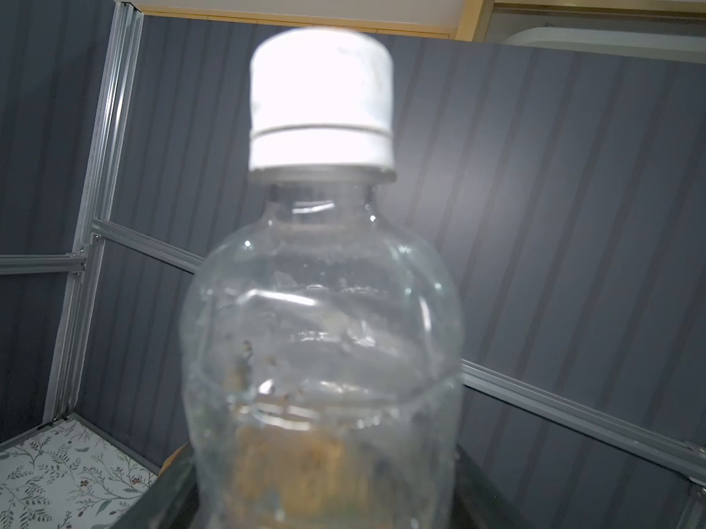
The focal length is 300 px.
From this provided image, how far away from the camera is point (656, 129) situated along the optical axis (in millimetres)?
450

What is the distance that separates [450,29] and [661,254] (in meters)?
0.489

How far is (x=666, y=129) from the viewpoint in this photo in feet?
1.471

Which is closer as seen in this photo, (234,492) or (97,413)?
(234,492)

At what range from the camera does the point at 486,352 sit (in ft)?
1.677

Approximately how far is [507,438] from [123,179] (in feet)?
3.054

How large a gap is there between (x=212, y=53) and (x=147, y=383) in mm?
717

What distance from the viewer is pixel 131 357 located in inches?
26.64

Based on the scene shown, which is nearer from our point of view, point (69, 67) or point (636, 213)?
point (636, 213)

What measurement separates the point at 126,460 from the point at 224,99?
782 millimetres

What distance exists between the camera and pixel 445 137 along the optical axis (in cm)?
50.4

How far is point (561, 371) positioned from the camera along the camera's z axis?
19.31 inches

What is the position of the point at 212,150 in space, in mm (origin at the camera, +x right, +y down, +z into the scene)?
(-302, -229, 601)

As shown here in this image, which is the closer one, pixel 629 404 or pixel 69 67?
pixel 629 404

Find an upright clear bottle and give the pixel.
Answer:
(324, 343)

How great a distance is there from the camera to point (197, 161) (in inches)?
24.06

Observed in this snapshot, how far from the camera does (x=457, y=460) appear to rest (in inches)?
2.92

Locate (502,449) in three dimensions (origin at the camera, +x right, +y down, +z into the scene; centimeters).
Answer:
(24.0, 28.1, 51.5)
